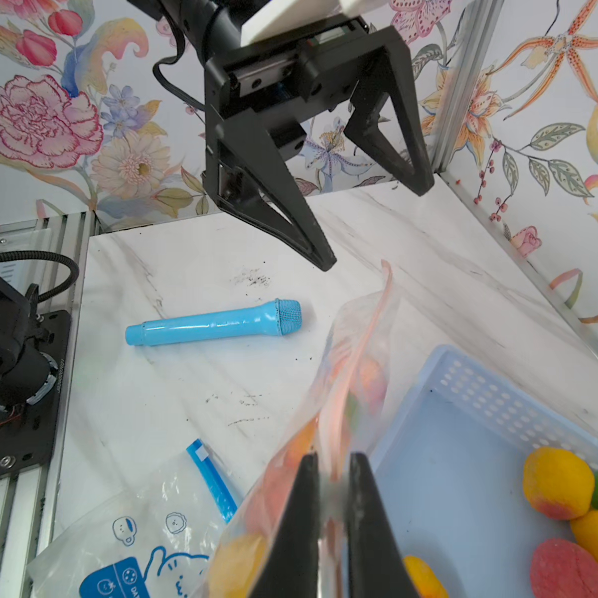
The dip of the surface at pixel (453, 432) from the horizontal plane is 2 degrees.
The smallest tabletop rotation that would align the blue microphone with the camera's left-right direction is 2 degrees.
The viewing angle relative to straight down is 37 degrees.
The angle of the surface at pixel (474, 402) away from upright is 6 degrees.
